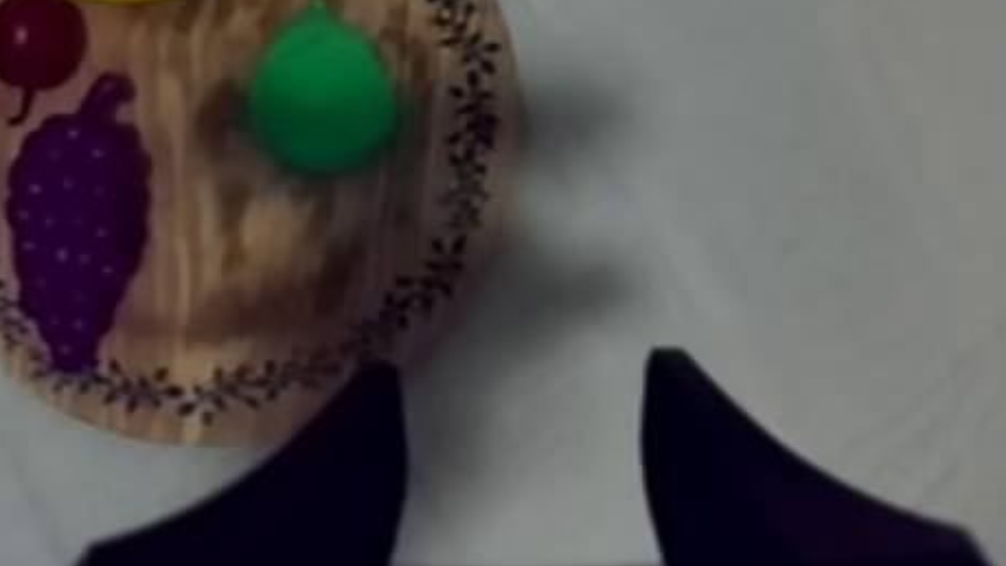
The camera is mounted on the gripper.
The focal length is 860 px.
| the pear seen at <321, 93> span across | 6.6 cm |
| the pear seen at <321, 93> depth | 34.1 cm |
